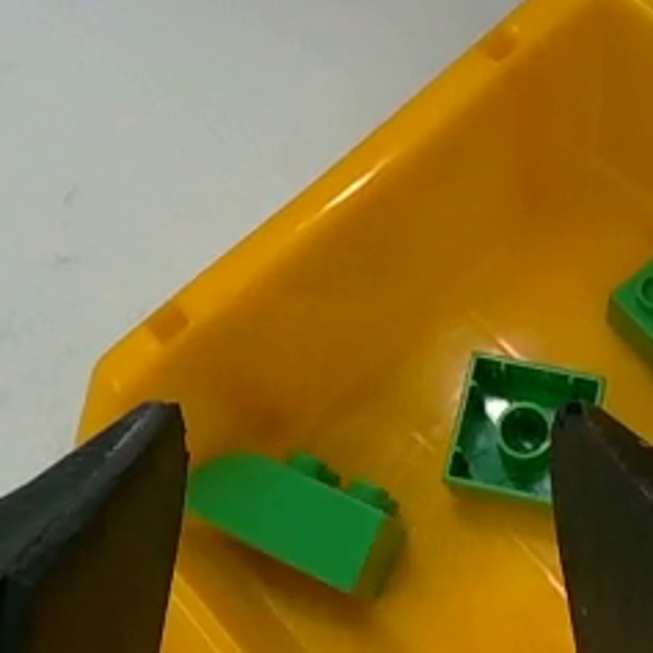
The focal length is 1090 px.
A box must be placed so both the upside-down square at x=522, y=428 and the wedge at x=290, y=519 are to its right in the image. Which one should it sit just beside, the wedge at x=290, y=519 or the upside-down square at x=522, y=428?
the wedge
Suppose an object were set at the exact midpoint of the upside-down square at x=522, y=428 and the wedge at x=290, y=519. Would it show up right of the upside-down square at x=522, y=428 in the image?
no
